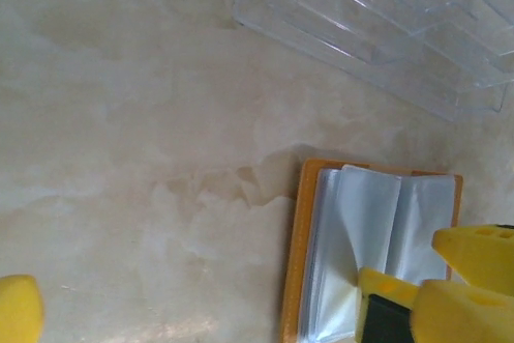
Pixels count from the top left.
need to line the fingers up with the holder seen at <370, 251>, which way, left or right? right
The holder seen at <370, 251> — how far ahead of the fingertips along the approach axis, in cm? Roughly is fine. ~12 cm
